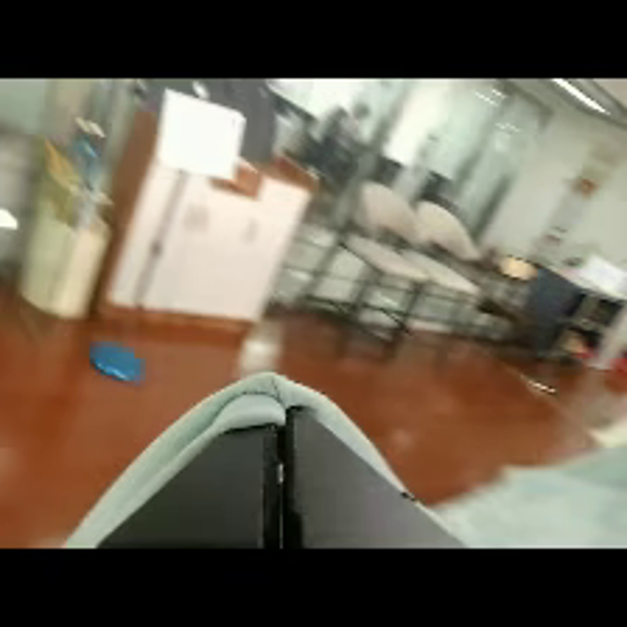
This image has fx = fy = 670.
Q: Depth reading at point (130, 197)? Answer in feet. Digits only.
A: 7.5
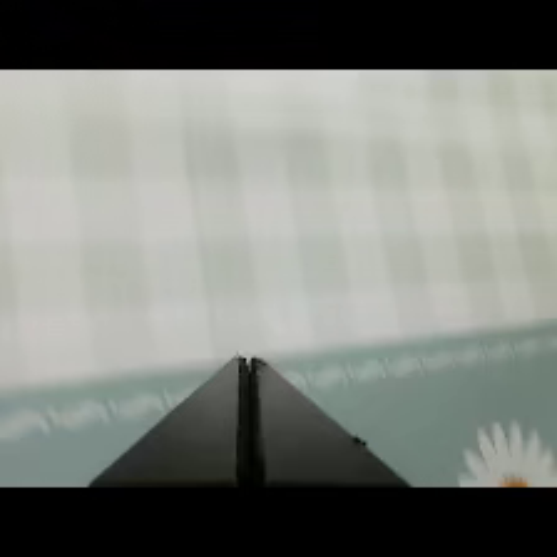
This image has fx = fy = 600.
Q: Depth reading at point (379, 428)? Answer in feet. Digits only.
A: 1.4
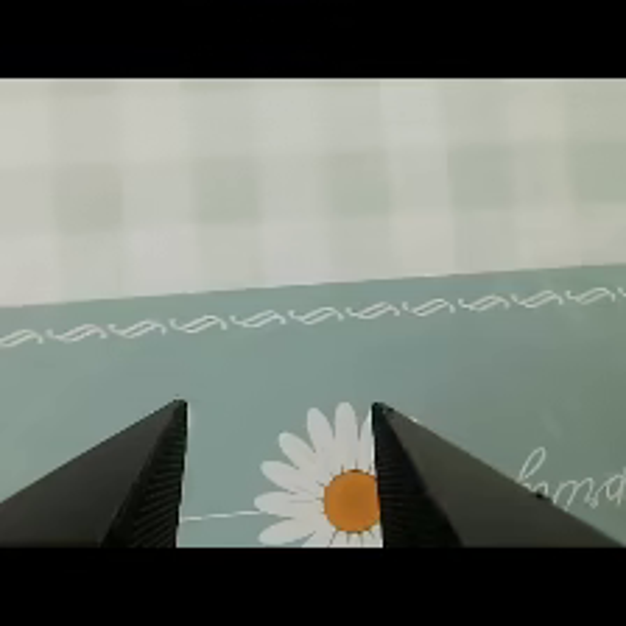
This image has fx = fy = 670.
Q: Depth reading at point (143, 345)? Answer in feet. Digits only.
A: 1.3
